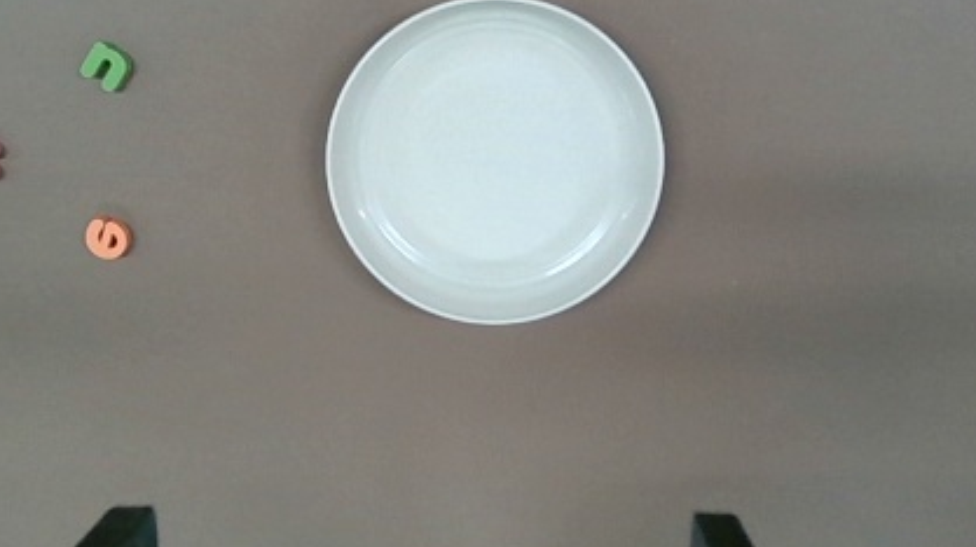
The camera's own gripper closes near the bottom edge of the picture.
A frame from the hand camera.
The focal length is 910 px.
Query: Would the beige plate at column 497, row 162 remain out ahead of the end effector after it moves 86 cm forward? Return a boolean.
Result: False
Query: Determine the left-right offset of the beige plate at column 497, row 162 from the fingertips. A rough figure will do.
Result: Lining my fingers up with the beige plate at column 497, row 162 takes a sideways move of 2 cm right.
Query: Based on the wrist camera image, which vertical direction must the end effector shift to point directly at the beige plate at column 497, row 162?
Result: Pointing the TCP at the beige plate at column 497, row 162 means moving it in the image up.
